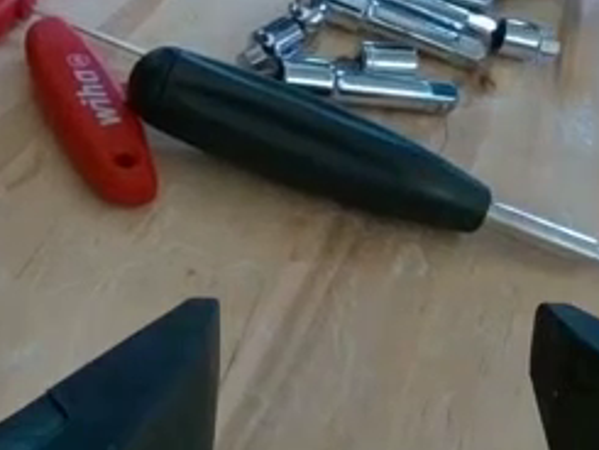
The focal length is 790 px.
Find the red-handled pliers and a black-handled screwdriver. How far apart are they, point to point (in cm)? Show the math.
Red-handled pliers: at (40, 47), depth ≈ 25.7 cm
Black-handled screwdriver: at (316, 147), depth ≈ 24.5 cm
Offset in the image plane ≈ 9.5 cm
Depth offset = 25.7 − 24.5 = 1.2 cm
Straight-line distance = √(offset in the image plane² + depth offset²) = √(9.5² + 1.2²) = 9.6 cm
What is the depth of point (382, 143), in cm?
25.0
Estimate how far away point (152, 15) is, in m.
0.300
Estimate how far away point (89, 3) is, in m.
0.296
